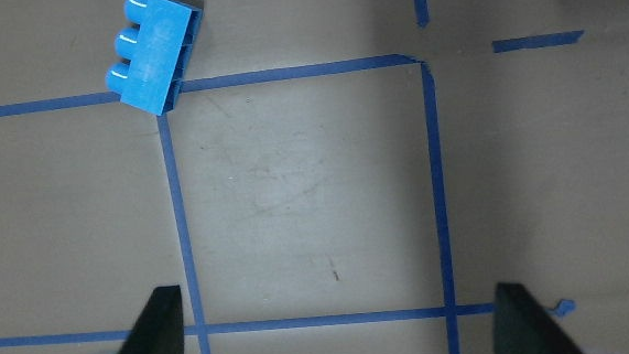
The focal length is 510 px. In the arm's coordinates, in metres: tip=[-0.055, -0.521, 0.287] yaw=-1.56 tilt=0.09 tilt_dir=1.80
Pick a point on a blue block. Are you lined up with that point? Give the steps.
Blue block: at (155, 46)
Spot straight below the gripper: (347, 127)
Error right in the picture ~ -0.155 m
Error up in the picture ~ 0.075 m
Picture right, in the arm's axes = (cos(yaw), sin(yaw)) = (cos(-1.56), sin(-1.56)) = (0.011, -1.000)
Picture up, in the arm's axes = (-sin(yaw), cos(yaw)) = (1.000, 0.011)
Move = error right * picture right + error up * picture up = -0.155 * (0.011, -1.000) + 0.075 * (1.000, 0.011) = (0.073, 0.156) m
Goal = tip + move = (-0.055, -0.521) + (0.073, 0.156) = (0.018, -0.365) m
Length of the move = sqrt(0.073**2 + 0.156**2) = 0.172 m
Lined up (within 0.02 m)? 0.172 >= 0.02, so no
